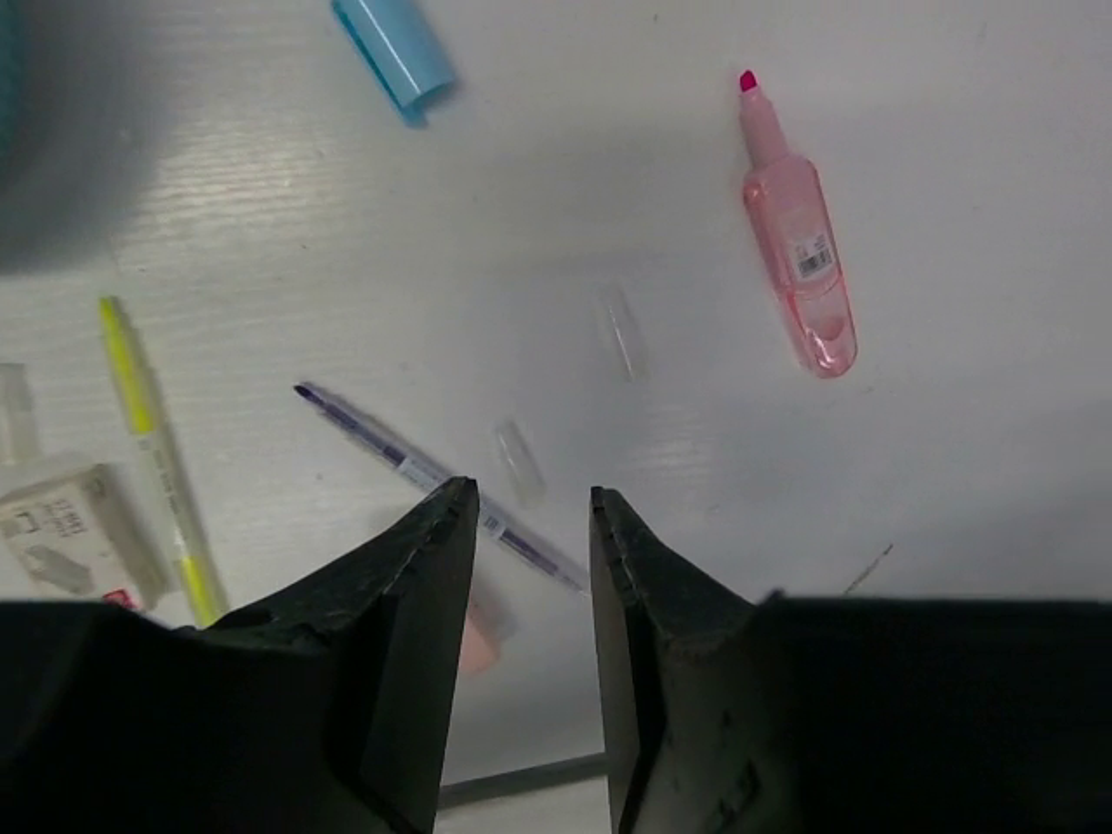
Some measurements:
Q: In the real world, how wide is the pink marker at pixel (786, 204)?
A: 2.7 centimeters
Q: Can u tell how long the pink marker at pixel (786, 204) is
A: 11.5 centimeters
